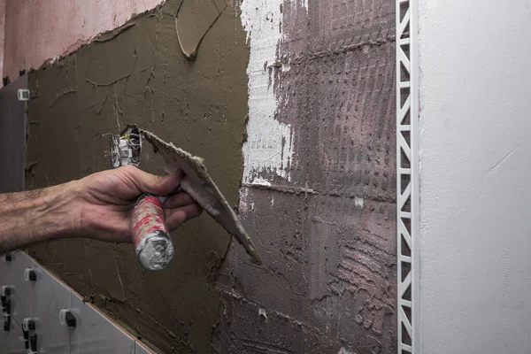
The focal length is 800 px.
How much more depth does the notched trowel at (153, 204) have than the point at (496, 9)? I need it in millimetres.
152 millimeters
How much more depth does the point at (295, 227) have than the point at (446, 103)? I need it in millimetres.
175 millimeters
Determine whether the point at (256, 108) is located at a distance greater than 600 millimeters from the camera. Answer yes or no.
yes
